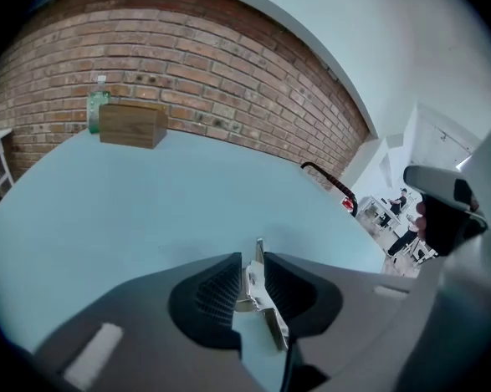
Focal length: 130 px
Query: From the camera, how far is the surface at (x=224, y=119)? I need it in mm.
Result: 557 millimetres.
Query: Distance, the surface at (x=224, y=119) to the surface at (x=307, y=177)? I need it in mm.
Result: 573 millimetres.
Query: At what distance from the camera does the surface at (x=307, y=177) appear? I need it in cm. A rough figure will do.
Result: 71 centimetres.
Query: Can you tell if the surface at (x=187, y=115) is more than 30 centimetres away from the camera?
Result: Yes.
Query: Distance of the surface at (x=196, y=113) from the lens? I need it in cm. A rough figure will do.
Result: 50 centimetres.
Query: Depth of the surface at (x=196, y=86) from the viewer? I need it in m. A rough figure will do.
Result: 0.42 metres.
